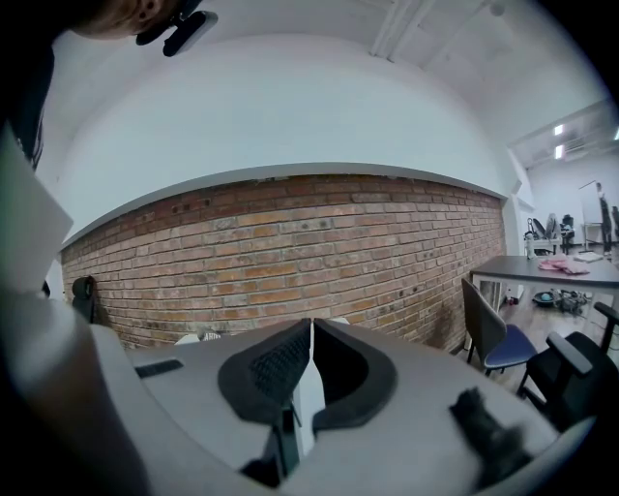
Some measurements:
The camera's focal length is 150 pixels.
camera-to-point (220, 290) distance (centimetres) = 59.1
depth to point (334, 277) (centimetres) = 66.7
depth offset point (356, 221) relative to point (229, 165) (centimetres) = 21.2
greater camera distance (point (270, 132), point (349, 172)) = point (349, 172)
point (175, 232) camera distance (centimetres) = 56.7
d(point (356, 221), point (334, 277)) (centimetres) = 29.3
